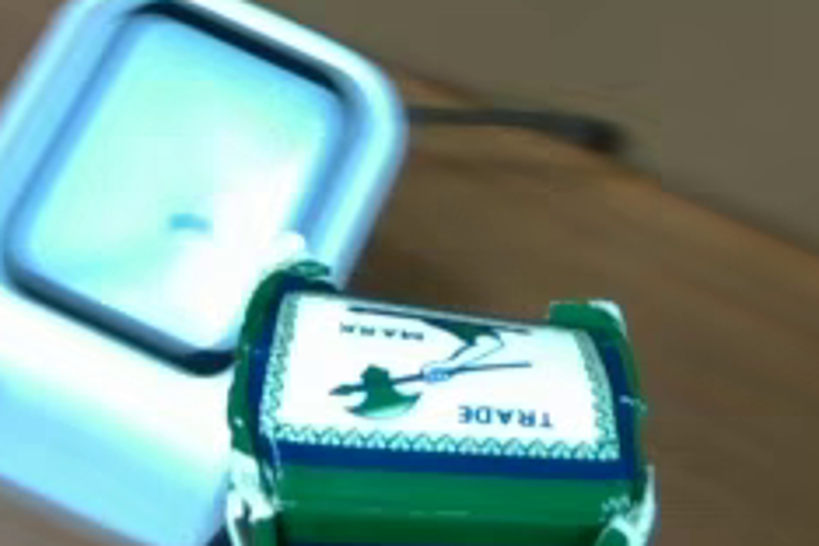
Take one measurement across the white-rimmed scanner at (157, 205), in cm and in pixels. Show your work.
Physical size ~ 13.9 cm
Endpoints: (14, 484), (259, 8)
Size in pixels = sqrt((259 - 14)**2 + (484 - 8)**2) = 535 px
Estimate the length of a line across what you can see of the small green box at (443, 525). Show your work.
Physical size ~ 2.7 cm
Endpoints: (232, 520), (648, 531)
Size in pixels = sqrt((648 - 232)**2 + (531 - 520)**2) = 416 px
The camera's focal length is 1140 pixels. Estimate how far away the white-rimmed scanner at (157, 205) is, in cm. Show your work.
Distance = focal length * physical size / size in pixels = 1140 * 13.9 / 535 = 29.6 cm
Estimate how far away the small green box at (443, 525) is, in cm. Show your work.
Distance = focal length * physical size / size in pixels = 1140 * 2.7 / 416 = 7.4 cm
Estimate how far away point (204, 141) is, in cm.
28.4
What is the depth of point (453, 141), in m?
0.408
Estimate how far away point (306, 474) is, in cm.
7.3
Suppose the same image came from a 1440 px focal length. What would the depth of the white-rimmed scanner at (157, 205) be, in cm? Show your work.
Distance = focal length * physical size / size in pixels = 1440 * 13.9 / 535 = 37.4 cm
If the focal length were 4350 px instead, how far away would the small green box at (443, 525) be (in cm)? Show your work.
Distance = focal length * physical size / size in pixels = 4350 * 2.7 / 416 = 28.2 cm
